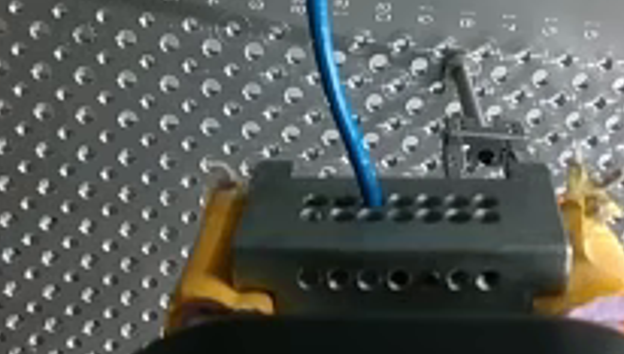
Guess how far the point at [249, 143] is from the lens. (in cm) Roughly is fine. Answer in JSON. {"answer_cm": 46}
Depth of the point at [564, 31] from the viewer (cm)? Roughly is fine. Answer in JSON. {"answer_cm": 42}
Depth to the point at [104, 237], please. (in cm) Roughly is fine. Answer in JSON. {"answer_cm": 48}
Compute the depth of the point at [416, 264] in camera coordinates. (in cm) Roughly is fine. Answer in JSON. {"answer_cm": 11}
